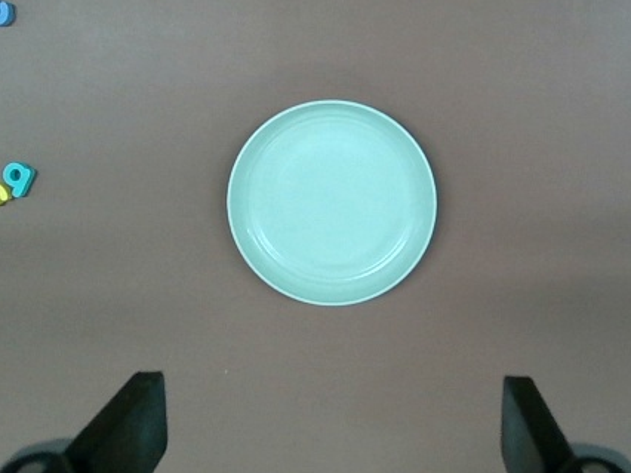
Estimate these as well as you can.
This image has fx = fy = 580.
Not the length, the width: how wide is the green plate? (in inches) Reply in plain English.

About 7.8 inches across.

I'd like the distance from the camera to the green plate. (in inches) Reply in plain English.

Approximately 22.1 inches.

